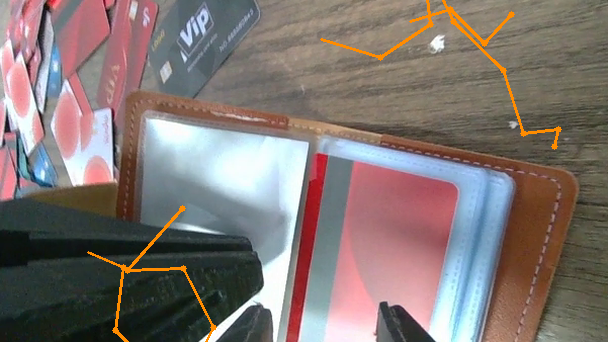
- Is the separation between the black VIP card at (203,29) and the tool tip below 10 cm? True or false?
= false
